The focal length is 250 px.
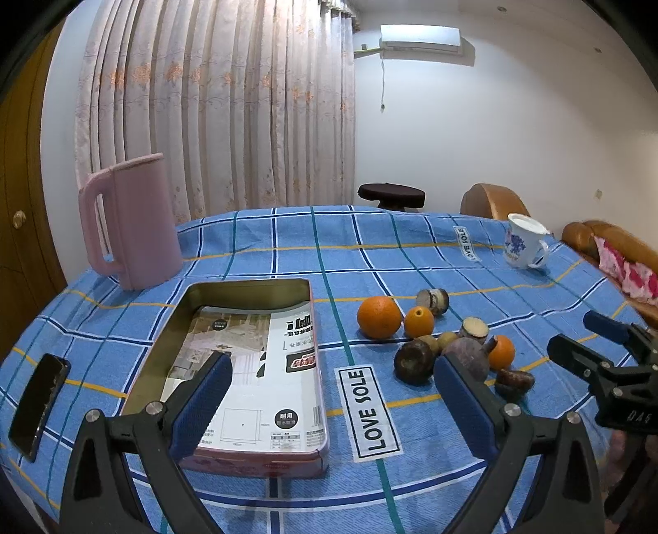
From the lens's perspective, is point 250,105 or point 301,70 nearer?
point 250,105

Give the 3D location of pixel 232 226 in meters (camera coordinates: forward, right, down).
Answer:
(0.462, -0.194, -0.112)

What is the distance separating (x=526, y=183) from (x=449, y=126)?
100.0 centimetres

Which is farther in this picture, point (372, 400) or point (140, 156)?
point (140, 156)

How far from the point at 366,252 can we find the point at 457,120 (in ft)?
8.083

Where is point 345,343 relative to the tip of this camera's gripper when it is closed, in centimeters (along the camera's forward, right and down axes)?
(12.9, 1.6, 2.8)

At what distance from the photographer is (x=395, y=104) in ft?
6.822

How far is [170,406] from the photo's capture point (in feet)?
0.212

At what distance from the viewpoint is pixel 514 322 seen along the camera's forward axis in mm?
276

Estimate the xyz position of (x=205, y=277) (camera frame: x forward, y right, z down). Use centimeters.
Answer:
(37.3, -20.3, -0.9)

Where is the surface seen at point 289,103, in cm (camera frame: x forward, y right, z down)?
(138.4, -28.0, -121.7)

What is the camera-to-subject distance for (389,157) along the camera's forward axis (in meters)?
2.402

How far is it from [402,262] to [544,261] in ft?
1.036

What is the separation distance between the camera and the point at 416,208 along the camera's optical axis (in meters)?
2.348

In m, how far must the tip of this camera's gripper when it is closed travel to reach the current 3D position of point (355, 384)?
0.102

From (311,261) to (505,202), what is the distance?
1411 mm

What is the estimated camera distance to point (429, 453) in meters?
0.149

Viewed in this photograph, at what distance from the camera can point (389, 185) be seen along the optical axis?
2288 mm

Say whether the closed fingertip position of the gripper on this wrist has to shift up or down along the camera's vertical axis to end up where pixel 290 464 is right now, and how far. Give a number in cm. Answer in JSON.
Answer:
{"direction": "down", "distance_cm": 7.3}

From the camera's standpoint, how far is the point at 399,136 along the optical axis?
2.250 meters

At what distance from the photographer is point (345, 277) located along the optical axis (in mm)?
377

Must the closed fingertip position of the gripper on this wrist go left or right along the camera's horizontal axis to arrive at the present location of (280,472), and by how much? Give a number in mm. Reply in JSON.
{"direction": "left", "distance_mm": 32}

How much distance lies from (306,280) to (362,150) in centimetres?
261.9

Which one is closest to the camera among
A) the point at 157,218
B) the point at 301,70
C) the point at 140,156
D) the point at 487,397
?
the point at 487,397

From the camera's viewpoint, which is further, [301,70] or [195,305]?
[301,70]

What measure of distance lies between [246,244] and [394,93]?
2.584 meters

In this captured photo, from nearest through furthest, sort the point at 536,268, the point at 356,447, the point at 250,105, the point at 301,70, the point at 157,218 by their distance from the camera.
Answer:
1. the point at 356,447
2. the point at 157,218
3. the point at 536,268
4. the point at 250,105
5. the point at 301,70
